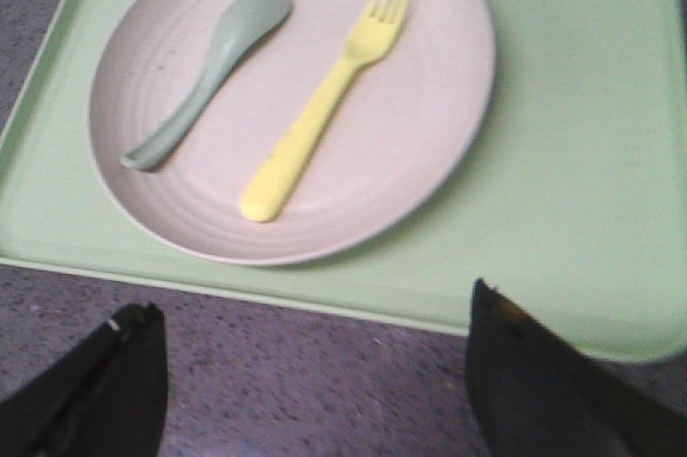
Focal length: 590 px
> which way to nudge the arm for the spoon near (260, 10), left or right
Pretty sure it's left.
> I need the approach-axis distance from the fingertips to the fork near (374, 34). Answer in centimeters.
25.4 cm forward.
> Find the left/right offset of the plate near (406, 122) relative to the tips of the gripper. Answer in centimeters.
That's 5.2 cm right.
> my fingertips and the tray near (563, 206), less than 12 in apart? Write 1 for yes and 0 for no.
1
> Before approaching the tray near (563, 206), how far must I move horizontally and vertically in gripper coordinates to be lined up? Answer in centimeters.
Move the gripper 11.7 cm right and 3.6 cm down.
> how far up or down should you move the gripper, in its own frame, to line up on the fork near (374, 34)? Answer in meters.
Go 0.031 m up.
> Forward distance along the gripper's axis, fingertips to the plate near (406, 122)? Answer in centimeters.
20.7 cm more.
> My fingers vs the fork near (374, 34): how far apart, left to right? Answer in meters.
Something like 0.038 m right.
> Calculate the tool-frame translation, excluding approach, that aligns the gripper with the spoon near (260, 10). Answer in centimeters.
Go 2.9 cm left and 4.2 cm up.
